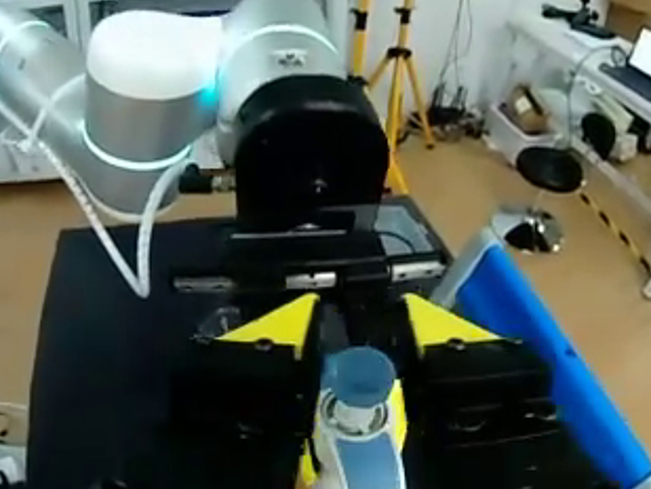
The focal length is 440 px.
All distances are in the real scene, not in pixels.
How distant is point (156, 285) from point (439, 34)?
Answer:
Approximately 233.1 cm
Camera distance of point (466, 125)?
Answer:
Approximately 264.4 cm
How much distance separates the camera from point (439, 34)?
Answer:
Approximately 236.7 cm
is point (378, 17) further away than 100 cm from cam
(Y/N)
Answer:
Y
